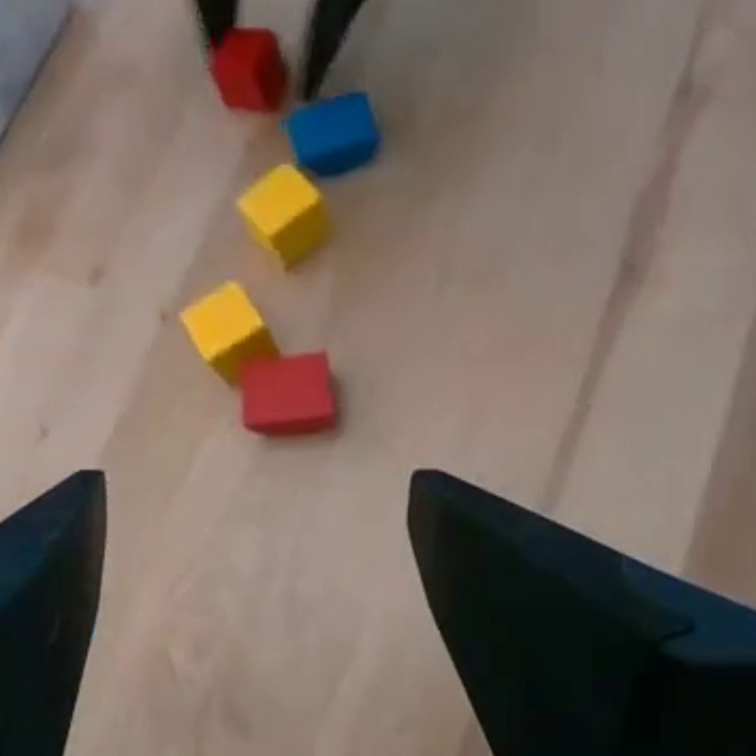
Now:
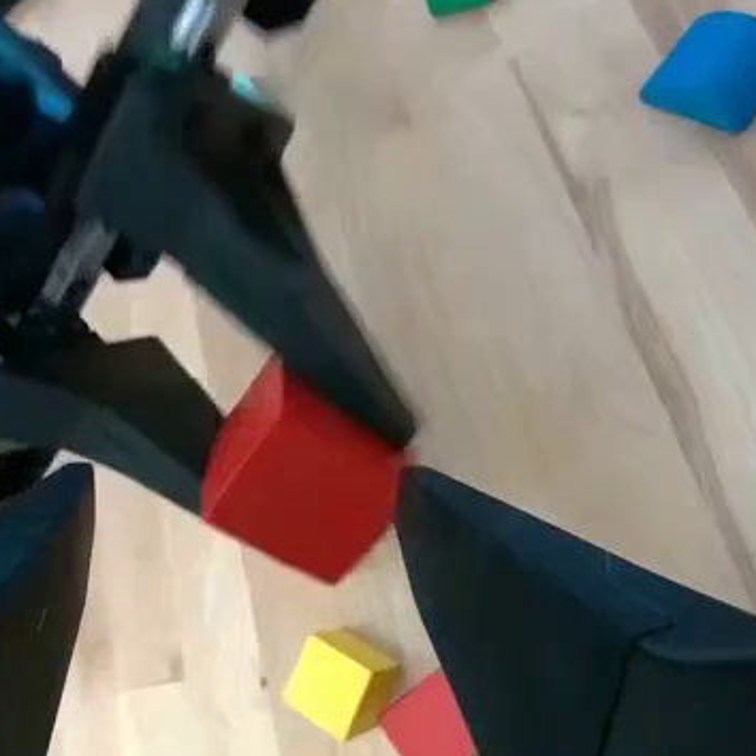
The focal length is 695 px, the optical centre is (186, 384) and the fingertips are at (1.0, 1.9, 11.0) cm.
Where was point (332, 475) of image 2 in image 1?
out of view
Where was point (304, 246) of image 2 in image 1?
out of view
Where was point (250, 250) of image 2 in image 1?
out of view
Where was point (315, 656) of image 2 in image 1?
[227, 297]
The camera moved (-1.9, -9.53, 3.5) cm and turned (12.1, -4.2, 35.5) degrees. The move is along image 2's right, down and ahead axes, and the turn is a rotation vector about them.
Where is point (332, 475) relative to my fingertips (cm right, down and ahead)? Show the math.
In image 1: out of view, so can't triangulate
Estimated depth ≈ 12.3 cm
Right of the camera = (x − centre x) × depth / focal length = (332 − 186) × 12.3 / 695 = 2.6 cm
Down from the camera = (y − centre y) × depth / focal length = (475 − 384) × 12.3 / 695 = 1.6 cm
Offset = (right, down, depth) − fingertips = (2.6, 1.6, 12.3) − (1.0, 1.9, 11.0) = (1.6, -0.3, 1.3) cm
Between the fingers? maybe
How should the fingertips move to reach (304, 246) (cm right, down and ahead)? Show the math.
In image 1: out of view, so can't triangulate
Estimated depth ≈ 14.5 cm
Right of the camera = (x − centre x) × depth / focal length = (304 − 186) × 14.5 / 695 = 2.5 cm
Down from the camera = (y − centre y) × depth / focal length = (246 − 384) × 14.5 / 695 = -2.9 cm
Offset = (right, down, depth) − fingertips = (2.5, -2.9, 14.5) − (1.0, 1.9, 11.0) = (1.5, -4.8, 3.5) cm
Between the fingers? no
